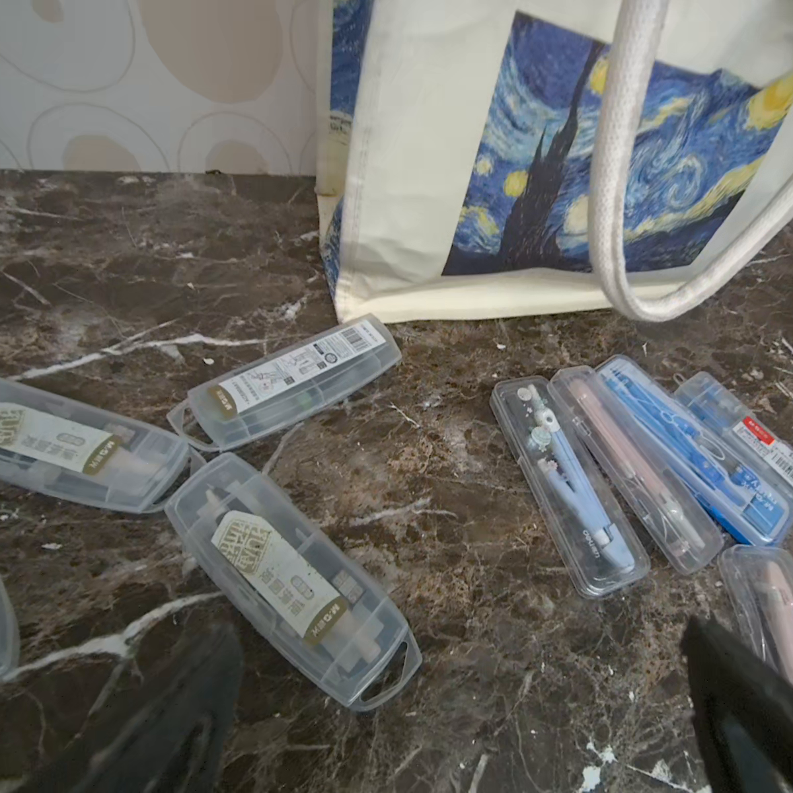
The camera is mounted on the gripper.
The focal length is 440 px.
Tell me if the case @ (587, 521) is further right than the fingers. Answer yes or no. yes
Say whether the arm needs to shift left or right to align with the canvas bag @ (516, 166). right
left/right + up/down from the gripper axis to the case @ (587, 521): right 73 mm / down 89 mm
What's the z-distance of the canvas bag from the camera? 238 mm
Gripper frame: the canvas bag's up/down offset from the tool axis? up 83 mm
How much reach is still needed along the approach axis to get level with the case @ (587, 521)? 136 mm
